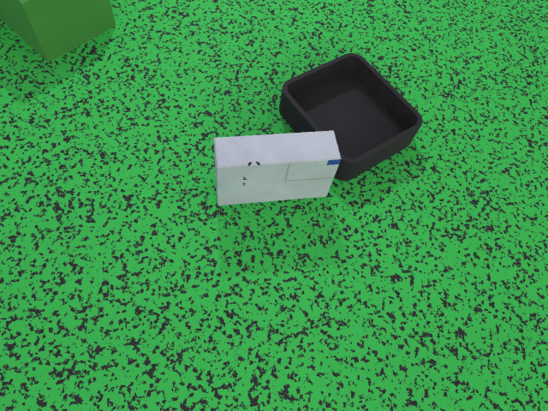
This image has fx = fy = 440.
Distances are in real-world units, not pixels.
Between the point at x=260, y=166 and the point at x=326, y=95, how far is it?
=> 12.2 centimetres
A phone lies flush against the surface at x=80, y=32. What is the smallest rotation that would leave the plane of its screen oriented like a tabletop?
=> 90°
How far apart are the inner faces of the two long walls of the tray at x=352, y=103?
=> 7.1 centimetres
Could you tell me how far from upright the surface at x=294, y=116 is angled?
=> 0°
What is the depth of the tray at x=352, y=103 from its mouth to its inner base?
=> 2.0 centimetres
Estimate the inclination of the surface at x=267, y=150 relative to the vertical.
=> 90°
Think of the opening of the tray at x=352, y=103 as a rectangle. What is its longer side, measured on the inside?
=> 7.9 centimetres
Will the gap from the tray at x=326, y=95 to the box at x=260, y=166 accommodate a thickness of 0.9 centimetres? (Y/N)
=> N
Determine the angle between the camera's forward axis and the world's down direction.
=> 29°
